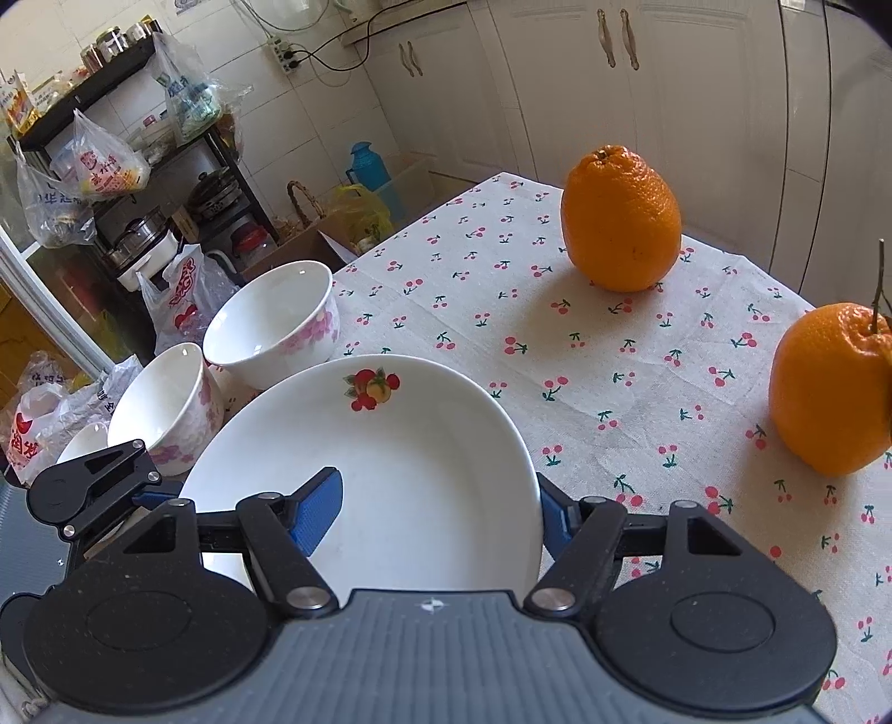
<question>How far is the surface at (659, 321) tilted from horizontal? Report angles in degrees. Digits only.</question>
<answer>0</answer>
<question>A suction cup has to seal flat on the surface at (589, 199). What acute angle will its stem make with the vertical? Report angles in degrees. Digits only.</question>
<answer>67</answer>
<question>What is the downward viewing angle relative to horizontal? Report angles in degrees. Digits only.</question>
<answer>46</answer>
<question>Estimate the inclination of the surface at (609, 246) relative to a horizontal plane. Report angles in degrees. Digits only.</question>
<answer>81</answer>
